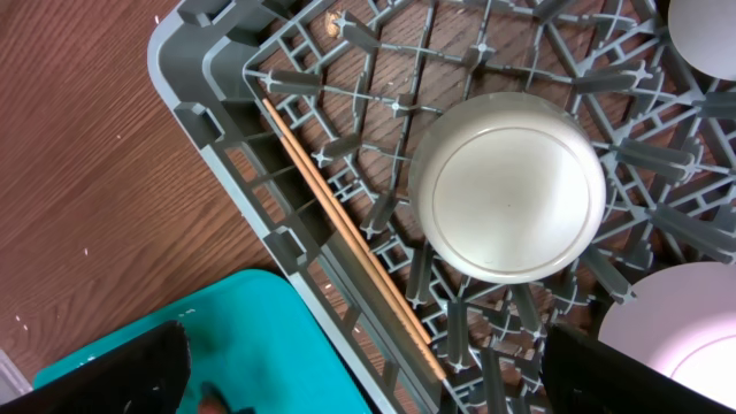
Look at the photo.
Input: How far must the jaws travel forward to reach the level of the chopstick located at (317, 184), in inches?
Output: 8.2 inches
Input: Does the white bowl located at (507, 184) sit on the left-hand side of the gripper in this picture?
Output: No
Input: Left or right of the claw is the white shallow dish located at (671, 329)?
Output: Right
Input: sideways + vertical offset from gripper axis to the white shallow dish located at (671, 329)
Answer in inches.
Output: 6.7 inches right; 3.1 inches down
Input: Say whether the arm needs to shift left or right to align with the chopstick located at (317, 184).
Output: Left
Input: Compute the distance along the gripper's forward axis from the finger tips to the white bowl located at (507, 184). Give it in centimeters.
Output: 11.3 centimeters
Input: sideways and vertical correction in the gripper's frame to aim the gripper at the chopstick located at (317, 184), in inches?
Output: 1.5 inches left; 1.5 inches down
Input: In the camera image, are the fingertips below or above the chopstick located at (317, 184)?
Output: Below
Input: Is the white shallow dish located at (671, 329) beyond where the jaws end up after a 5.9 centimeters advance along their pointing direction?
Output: Yes
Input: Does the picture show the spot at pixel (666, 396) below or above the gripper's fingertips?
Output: Below
